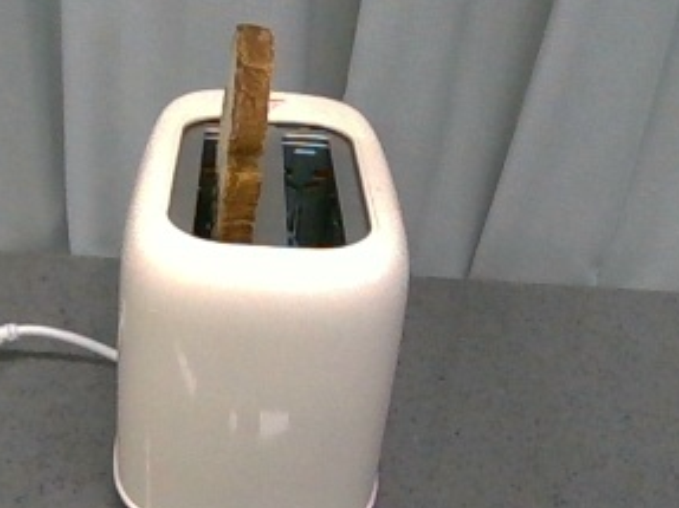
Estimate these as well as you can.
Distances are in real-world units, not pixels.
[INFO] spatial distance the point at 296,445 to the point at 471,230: 353 mm.
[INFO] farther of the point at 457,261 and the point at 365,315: The point at 457,261.
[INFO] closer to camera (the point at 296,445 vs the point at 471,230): The point at 296,445.
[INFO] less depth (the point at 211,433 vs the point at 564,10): The point at 211,433.
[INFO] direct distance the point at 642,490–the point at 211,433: 271 mm.
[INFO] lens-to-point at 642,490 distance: 555 mm.
